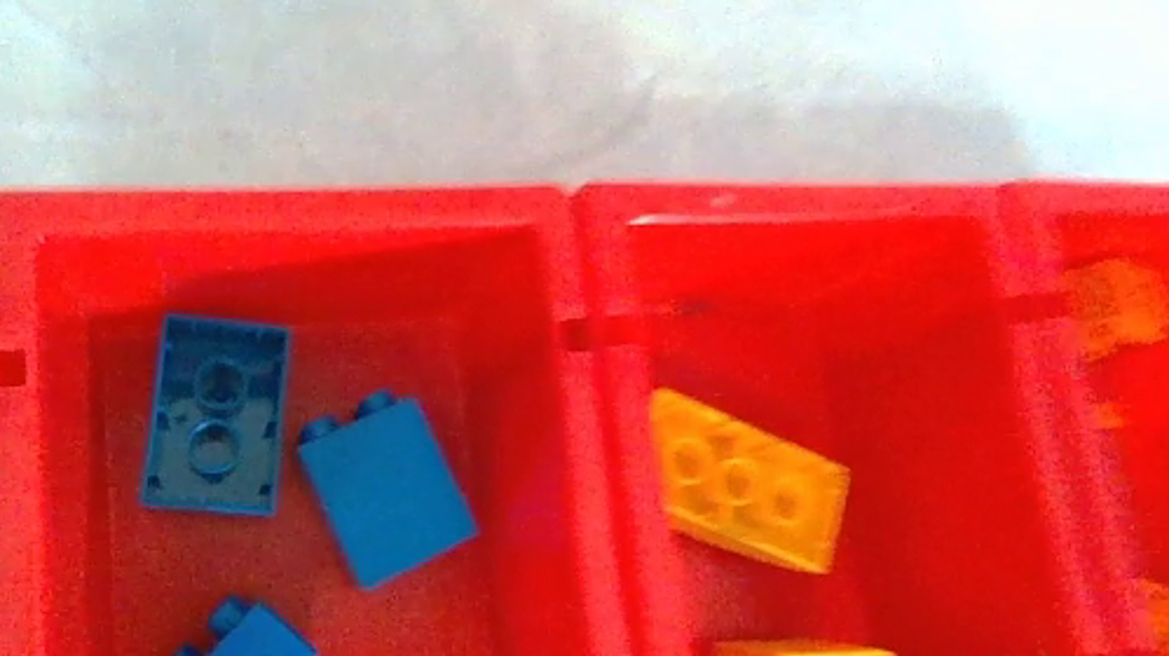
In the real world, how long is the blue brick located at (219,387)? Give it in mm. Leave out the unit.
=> 46
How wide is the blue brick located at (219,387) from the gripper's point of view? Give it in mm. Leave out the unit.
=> 31
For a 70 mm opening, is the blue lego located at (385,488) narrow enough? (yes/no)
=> yes
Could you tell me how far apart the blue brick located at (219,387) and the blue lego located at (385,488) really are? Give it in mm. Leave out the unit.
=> 50
